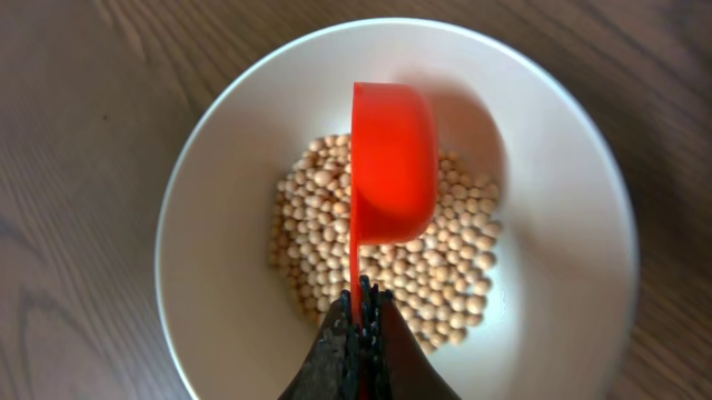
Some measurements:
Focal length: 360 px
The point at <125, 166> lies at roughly 12 inches from the camera.
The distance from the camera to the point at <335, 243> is 7 inches.
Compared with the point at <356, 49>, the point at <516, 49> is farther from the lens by 3 inches.
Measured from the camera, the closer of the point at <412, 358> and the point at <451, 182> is the point at <412, 358>.
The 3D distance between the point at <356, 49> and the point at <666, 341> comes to 8 inches.
